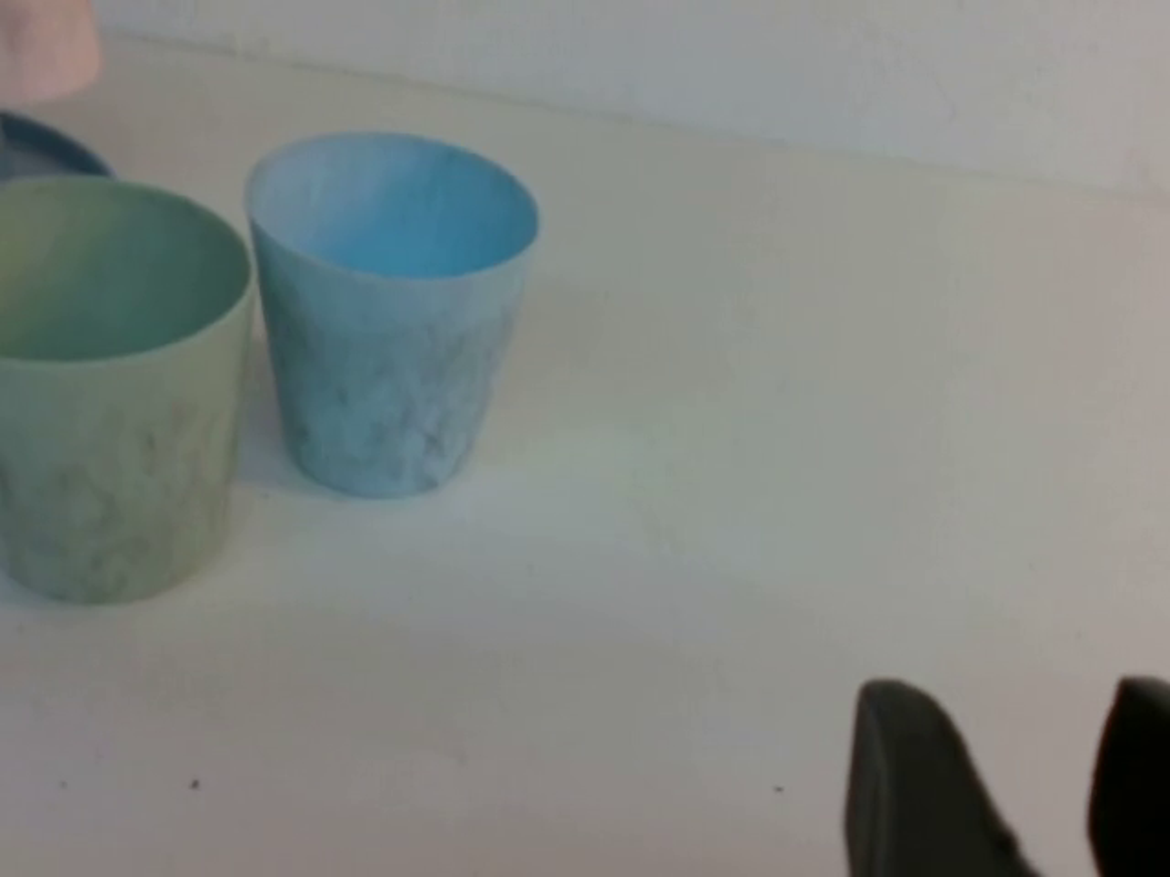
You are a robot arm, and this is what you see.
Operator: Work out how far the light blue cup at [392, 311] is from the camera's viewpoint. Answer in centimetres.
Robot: That's 29 cm.
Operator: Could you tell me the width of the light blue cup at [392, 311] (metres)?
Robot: Close to 0.07 m.
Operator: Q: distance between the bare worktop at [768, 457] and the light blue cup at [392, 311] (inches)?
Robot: Roughly 6 in in a straight line.
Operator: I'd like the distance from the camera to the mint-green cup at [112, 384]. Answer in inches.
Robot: Roughly 10 in from the viewpoint.
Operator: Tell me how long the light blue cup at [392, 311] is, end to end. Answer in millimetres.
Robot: 109 mm or so.
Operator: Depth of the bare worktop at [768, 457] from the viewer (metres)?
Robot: It's 0.40 m away.
